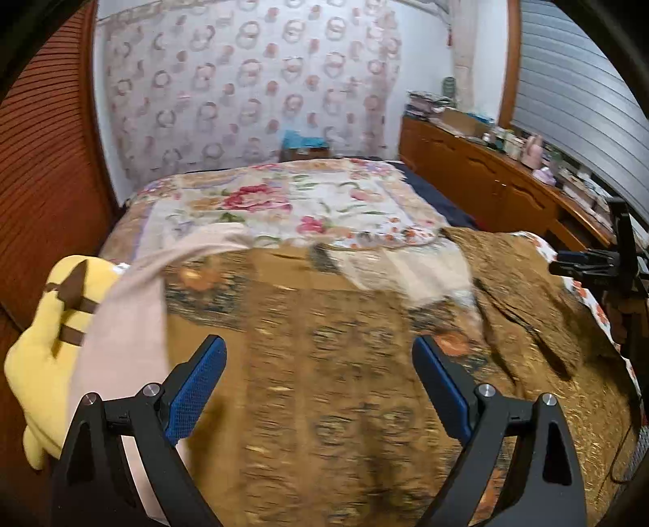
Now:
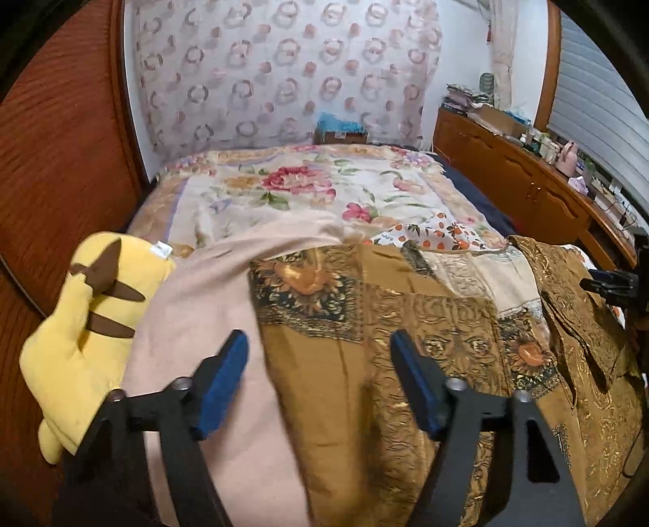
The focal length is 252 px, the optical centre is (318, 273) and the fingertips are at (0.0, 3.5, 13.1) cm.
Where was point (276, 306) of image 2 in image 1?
[173, 300]
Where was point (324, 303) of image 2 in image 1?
[215, 298]
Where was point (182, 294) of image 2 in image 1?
[114, 299]
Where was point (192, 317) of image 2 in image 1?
[121, 317]
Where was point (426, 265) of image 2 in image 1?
[331, 263]
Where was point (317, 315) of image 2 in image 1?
[208, 308]
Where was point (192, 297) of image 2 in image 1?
[121, 301]
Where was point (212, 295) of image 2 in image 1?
[135, 298]
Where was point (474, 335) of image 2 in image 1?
[375, 326]
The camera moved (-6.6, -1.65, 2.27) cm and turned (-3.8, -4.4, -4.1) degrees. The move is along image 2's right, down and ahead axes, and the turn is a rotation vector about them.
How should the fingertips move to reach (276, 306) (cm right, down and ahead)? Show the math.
Same point in image 1: (173, 300)
Lens distortion: too large to triangulate
Depth by eye ≈ 14.2 cm
Right of the camera = (x - centre x) · depth / focal length = (276 - 318) · 14.2 / 252 = -2.4 cm
Down from the camera = (y - centre y) · depth / focal length = (306 - 273) · 14.2 / 252 = 1.9 cm
Offset = (right, down, depth) - fingertips = (-2.4, 1.9, 14.2) - (0.0, 3.5, 13.1) = (-2.4, -1.6, 1.1) cm
Would closing now pinch that exact spot? no
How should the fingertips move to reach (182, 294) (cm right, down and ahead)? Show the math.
Same point in image 1: (114, 299)
Lens distortion: too large to triangulate
Depth by eye ≈ 15.3 cm
Right of the camera ≈ -9.2 cm
Down from the camera ≈ 1.4 cm
Offset = (right, down, depth) - fingertips = (-9.2, 1.4, 15.3) - (0.0, 3.5, 13.1) = (-9.2, -2.1, 2.2) cm
Would closing now pinch that exact spot? no
